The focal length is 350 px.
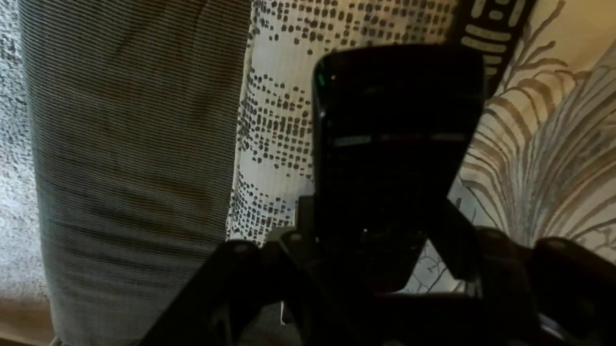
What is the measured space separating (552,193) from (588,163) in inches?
1.07

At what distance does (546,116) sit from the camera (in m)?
0.253

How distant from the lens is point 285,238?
124 mm

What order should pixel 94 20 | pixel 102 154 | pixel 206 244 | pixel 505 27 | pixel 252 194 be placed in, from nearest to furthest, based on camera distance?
1. pixel 505 27
2. pixel 252 194
3. pixel 94 20
4. pixel 102 154
5. pixel 206 244

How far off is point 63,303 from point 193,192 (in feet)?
1.313

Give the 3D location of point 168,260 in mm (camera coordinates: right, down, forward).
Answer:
(-262, 155, 649)

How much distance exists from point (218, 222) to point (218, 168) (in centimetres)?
10.7

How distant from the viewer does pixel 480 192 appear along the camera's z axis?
284mm

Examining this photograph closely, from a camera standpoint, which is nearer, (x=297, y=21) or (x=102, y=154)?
(x=297, y=21)

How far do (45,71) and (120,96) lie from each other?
9.3cm

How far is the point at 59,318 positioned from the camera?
0.734 metres

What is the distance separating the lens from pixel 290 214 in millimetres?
378

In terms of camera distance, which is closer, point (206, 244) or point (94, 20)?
point (94, 20)

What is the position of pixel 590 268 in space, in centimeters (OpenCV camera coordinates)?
(8.2, 2.7, 10.4)

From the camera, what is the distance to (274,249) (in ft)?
0.409

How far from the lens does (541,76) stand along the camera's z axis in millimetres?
258

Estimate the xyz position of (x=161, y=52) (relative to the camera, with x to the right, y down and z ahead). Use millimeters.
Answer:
(-193, -161, 458)

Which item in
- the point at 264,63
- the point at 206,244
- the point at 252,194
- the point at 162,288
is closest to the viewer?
the point at 264,63

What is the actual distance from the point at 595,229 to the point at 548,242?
0.394 feet

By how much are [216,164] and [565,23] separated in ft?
1.488

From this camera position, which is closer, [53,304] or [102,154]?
[102,154]

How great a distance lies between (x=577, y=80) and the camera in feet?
0.795

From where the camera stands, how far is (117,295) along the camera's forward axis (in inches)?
27.23
